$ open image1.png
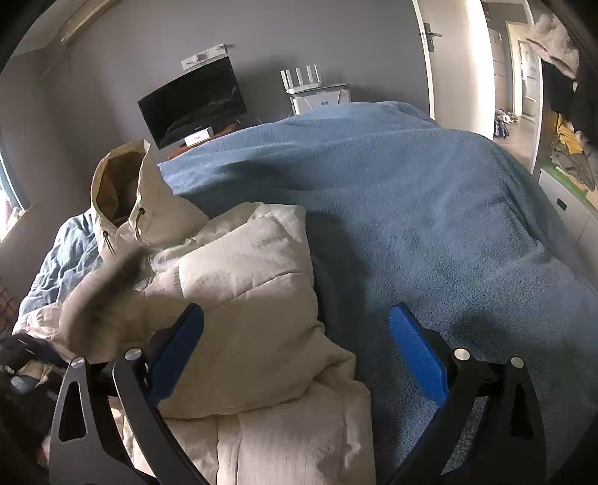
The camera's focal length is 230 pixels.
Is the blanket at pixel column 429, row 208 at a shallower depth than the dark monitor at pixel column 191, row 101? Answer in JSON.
{"estimate": true}

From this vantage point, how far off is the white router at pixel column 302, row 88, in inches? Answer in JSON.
{"estimate_in": 50.5}

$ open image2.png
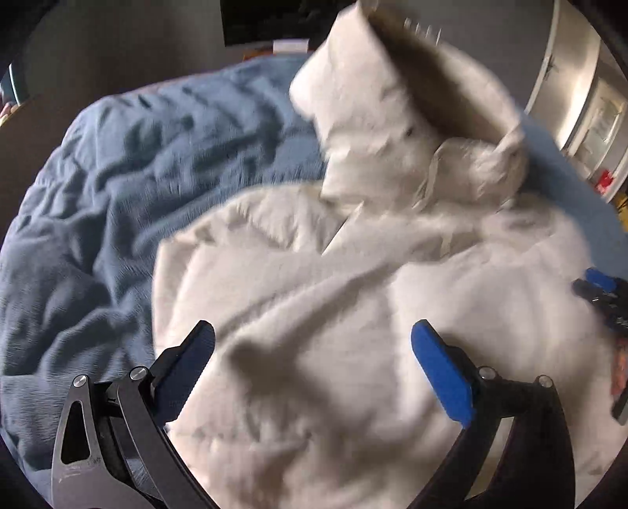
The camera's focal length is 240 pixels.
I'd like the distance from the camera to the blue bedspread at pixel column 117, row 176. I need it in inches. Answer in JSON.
{"estimate_in": 9.8}

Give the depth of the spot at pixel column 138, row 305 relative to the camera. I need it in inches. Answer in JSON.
{"estimate_in": 6.9}

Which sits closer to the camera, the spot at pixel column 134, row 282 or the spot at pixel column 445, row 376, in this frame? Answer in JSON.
{"estimate": "spot at pixel column 445, row 376"}

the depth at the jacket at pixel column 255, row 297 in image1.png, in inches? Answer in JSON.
{"estimate_in": 8.2}

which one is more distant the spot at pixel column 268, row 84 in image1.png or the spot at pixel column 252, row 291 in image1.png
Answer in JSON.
{"estimate": "spot at pixel column 268, row 84 in image1.png"}

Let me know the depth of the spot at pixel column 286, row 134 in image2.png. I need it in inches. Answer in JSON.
{"estimate_in": 12.3}

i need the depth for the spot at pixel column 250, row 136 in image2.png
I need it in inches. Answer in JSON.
{"estimate_in": 11.4}

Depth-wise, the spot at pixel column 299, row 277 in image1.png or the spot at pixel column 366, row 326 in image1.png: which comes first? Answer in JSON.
{"estimate": "spot at pixel column 366, row 326 in image1.png"}

